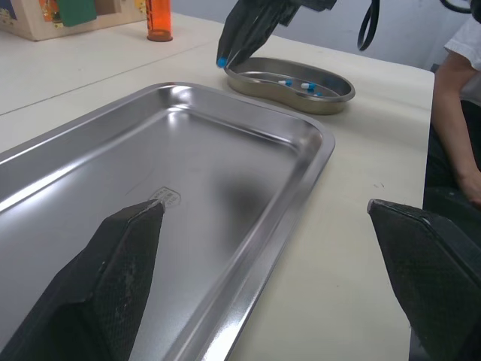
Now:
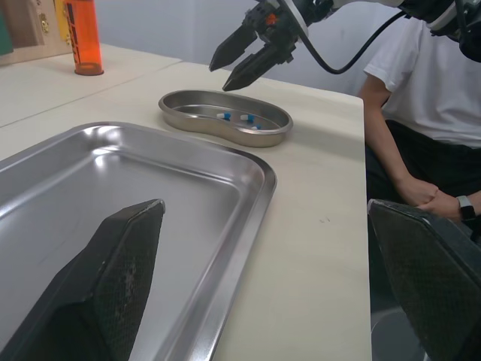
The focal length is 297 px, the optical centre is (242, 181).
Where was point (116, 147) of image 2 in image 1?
[186, 106]
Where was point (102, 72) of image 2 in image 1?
[171, 39]
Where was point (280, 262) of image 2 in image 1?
[331, 218]
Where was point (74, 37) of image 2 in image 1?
[149, 5]
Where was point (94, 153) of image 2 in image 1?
[166, 109]
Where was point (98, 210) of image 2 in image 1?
[171, 158]
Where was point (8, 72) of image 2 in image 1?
[92, 38]
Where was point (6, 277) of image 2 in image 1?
[101, 203]
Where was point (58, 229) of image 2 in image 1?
[139, 170]
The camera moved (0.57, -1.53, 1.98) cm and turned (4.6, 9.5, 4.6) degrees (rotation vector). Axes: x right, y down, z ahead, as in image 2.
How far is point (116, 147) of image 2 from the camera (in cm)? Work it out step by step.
Same point in image 1: (186, 106)
Lens distortion: small
With the camera's turn undone = (186, 106) rotated by (-4.6, -9.5, -4.6) degrees = (129, 135)
Disparity in x = 129 − 116 = 13 px
Pixels from centre = 129 − 242 = -113 px
Depth = (focal length × move right − pixels from centre × move ahead) / disparity = (297 × 0.57 − (-113) × 1.98) / 13 = (169.29 − (-223.74)) / 13 = 393.03 / 13 = 30.2 cm
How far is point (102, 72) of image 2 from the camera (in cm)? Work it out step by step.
Same point in image 1: (171, 39)
Lens distortion: small
With the camera's turn undone = (171, 39) rotated by (-4.6, -9.5, -4.6) degrees = (109, 68)
Disparity in x = 109 − 102 = 7 px, too small to triangulate
Depth ≈ 54.4 cm
